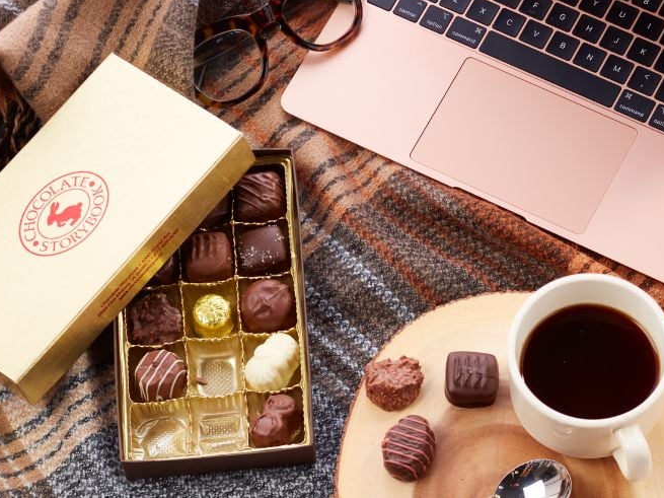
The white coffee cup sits 0.749 m from the camera.
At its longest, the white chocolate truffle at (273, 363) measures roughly 0.039 m.
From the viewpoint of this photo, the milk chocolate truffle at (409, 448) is 0.817 m away.
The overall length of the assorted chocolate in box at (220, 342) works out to 0.206 m.
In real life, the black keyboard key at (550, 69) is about 0.090 m long.
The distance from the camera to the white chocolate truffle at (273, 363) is 0.879 m.
